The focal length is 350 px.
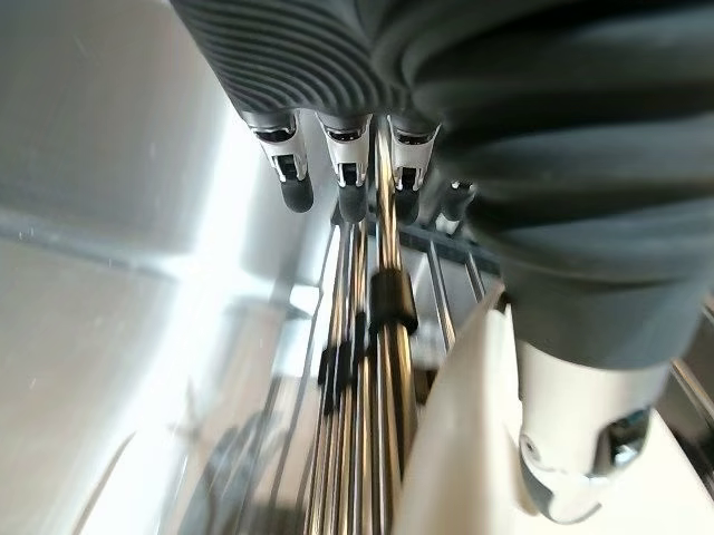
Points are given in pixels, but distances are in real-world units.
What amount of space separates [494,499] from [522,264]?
0.05 metres

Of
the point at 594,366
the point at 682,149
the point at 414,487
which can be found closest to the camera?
the point at 682,149

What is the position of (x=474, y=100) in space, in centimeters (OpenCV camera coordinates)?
(1.6, -2.8, 5.2)

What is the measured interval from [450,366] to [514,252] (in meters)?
0.05

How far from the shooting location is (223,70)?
0.08 metres

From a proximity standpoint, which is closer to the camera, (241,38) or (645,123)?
(645,123)

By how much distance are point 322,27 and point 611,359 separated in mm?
79

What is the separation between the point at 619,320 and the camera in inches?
2.39

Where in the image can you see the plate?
(469, 447)

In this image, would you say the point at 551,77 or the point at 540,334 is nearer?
the point at 551,77

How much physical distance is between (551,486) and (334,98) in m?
0.11

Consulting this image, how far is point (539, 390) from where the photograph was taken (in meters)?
0.08

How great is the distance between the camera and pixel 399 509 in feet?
0.30

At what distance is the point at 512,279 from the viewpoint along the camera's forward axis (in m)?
0.07

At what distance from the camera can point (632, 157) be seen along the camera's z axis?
4.7 cm

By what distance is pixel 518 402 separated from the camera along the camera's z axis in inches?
4.02

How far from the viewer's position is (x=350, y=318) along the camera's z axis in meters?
0.14

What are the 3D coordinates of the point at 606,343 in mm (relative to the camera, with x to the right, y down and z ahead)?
(44, 10, 63)
